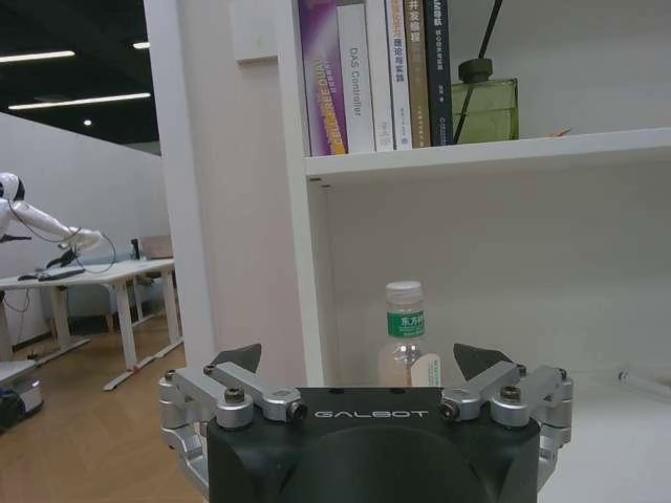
(1) Guess how far the surface at x=574, y=331 is from the lens. Use meters. Just the number.
Solution: 0.66
(2) Is the surface at x=512, y=235 or the surface at x=110, y=111 the nearer one?
Solution: surface at x=512, y=235
(3) Work out how far the surface at x=6, y=194 is from the camera's viewpoint. Use meters. Just the number.
Solution: 2.39
(4) I'd like to know which is nearer the camera: the surface at x=135, y=454 or the surface at x=33, y=26.
Solution: surface at x=135, y=454
(5) Distance of the surface at x=653, y=46 from the lens in meters? Just the number.
Solution: 0.60
(6) What is the direct line distance between the surface at x=110, y=111 and the surface at x=653, y=46 in meters? Just the number.
Solution: 7.00
